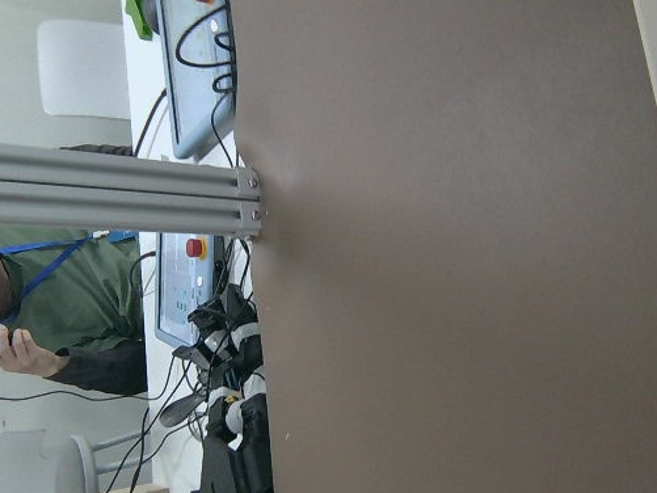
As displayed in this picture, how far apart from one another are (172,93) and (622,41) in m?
0.85

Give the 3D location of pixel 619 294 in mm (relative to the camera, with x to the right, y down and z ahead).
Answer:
(149, 24, 306)

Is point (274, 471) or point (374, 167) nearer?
point (374, 167)

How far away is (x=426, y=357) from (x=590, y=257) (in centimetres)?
14.3

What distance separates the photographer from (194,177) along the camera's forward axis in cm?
59.2

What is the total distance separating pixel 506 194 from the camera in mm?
369

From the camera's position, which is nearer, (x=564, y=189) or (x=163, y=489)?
(x=564, y=189)

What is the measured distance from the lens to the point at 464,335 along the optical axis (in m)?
0.39

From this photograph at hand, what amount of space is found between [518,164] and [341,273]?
0.637 ft

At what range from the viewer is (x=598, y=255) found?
1.040 ft

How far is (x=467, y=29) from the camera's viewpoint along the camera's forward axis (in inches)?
15.79

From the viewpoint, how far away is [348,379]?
1.636 ft

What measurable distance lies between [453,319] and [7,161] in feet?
1.24

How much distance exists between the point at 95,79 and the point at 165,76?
113.6 cm

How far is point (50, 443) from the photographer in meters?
2.09

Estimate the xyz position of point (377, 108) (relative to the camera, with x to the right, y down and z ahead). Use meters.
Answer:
(0.038, -0.107, 0.478)

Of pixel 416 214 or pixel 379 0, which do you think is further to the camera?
pixel 379 0

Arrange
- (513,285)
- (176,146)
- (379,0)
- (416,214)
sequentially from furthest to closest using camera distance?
(176,146) > (379,0) > (416,214) > (513,285)

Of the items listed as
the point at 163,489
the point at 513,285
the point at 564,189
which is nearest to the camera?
the point at 564,189

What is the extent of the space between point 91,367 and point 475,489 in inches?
43.16

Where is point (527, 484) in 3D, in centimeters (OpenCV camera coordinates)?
(11.7, 14.0, 34.8)

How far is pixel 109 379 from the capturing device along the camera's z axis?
1321 millimetres

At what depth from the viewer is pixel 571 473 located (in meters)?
0.33
